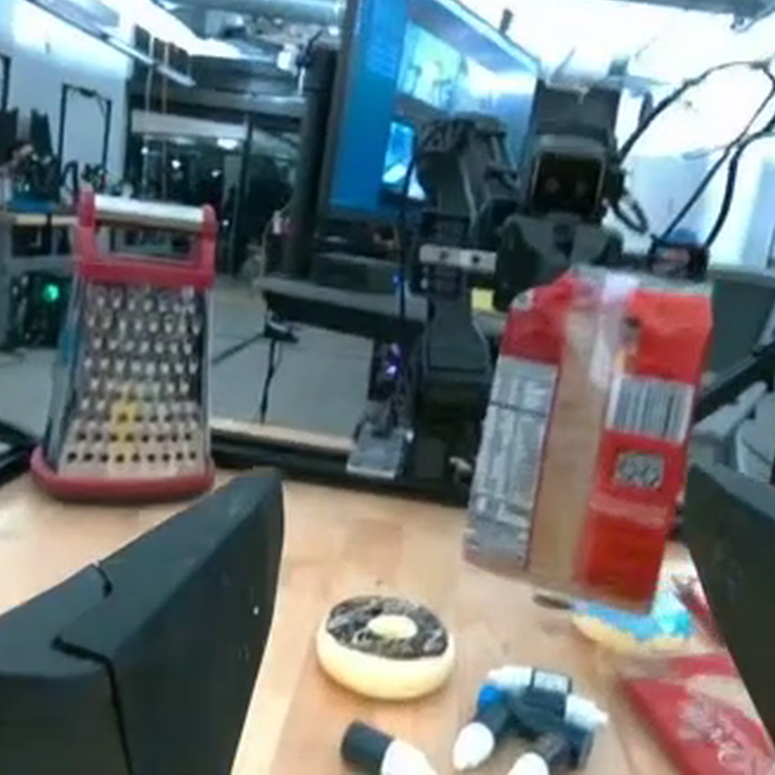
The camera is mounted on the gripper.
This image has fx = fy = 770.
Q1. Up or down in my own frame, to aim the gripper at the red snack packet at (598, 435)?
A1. down

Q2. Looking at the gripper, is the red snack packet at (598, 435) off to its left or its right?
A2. right

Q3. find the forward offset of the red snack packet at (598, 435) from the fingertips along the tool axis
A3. approx. 0.252 m

